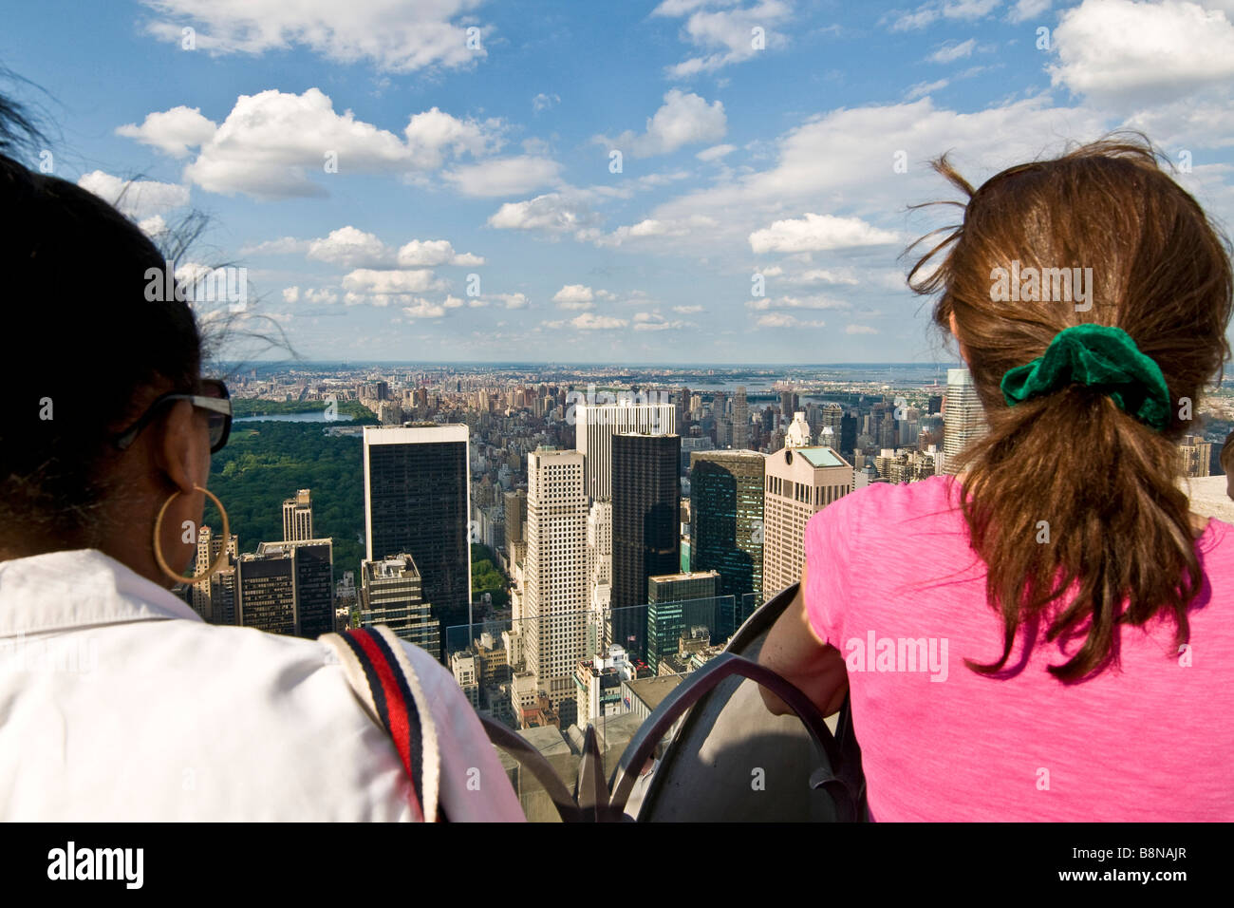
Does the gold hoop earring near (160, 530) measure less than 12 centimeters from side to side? Yes.
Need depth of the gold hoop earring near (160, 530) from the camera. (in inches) Around 24.0 inches.
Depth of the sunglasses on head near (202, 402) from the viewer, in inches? Around 25.4 inches.
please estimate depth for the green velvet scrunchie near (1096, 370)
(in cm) Around 65.7 centimeters.
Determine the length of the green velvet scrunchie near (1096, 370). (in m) Around 0.115 meters.
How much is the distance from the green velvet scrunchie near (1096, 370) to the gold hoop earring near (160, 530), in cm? Around 63.9 centimeters.
